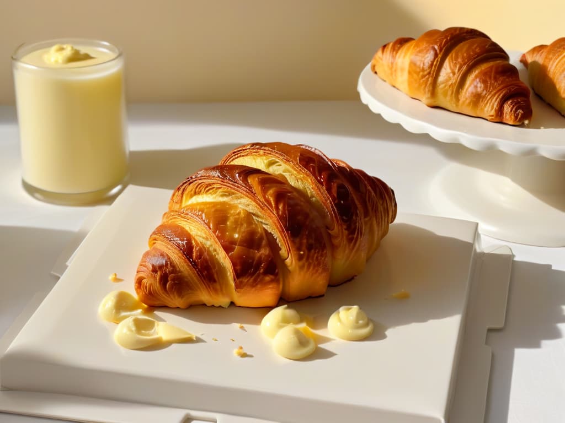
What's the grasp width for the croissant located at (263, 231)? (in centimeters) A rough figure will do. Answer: It measures about 9 centimeters.
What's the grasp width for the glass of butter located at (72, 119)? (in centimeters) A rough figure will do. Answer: It measures about 7 centimeters.
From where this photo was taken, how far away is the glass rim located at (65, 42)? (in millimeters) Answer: Its depth is about 717 millimeters.
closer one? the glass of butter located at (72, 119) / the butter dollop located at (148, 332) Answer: The butter dollop, I think.
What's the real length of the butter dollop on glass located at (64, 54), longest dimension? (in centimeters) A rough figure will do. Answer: I'd put the butter dollop on glass located at (64, 54) at 3 centimeters.
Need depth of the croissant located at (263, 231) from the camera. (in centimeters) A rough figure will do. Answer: Approximately 57 centimeters.
